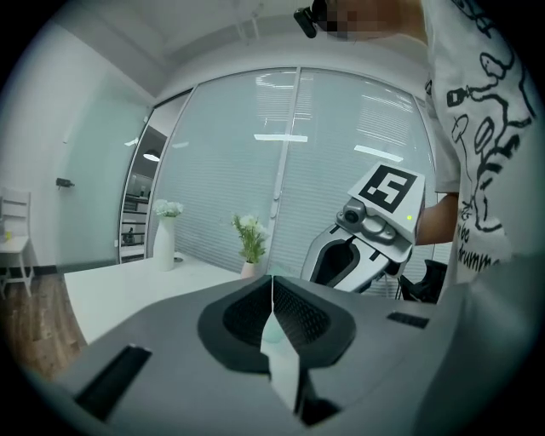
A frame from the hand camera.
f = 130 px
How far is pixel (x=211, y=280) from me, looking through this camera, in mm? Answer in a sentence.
From where the picture was taken, pixel (x=211, y=280) is about 491 mm away.
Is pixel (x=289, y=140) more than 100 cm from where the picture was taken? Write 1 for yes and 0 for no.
0
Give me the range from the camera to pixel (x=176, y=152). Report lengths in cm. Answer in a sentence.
Looking through the camera, pixel (x=176, y=152) is about 87.2 cm away.
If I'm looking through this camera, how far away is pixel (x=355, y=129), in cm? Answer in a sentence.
The depth of pixel (x=355, y=129) is 62.8 cm.
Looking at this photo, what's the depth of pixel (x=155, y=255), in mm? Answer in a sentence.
The estimated depth of pixel (x=155, y=255) from the camera is 416 mm.
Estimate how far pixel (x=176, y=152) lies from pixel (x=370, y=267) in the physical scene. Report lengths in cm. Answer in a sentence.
Pixel (x=370, y=267) and pixel (x=176, y=152) sit about 132.1 cm from each other.
